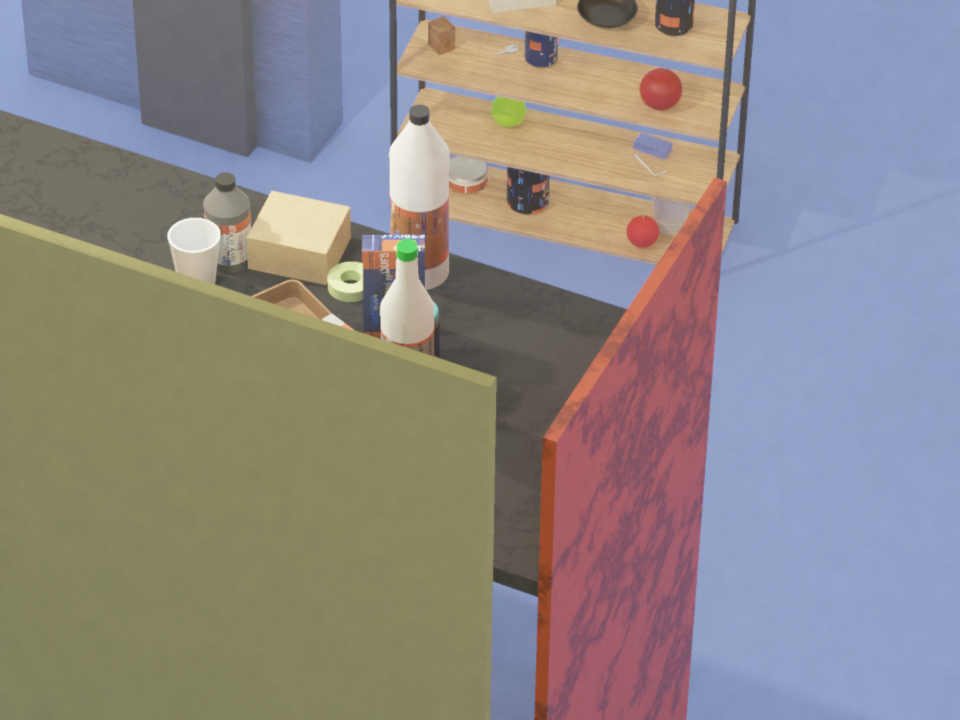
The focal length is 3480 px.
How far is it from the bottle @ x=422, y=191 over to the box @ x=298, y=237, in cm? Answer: 23 cm
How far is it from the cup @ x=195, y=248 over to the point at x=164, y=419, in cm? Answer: 72 cm
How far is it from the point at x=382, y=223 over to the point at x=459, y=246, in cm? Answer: 16 cm
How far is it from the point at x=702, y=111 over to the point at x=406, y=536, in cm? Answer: 213 cm
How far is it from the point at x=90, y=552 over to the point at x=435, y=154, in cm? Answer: 79 cm
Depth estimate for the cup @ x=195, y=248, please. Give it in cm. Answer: 525 cm
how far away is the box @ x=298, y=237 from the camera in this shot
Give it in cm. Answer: 524 cm
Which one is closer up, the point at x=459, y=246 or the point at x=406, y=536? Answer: the point at x=406, y=536
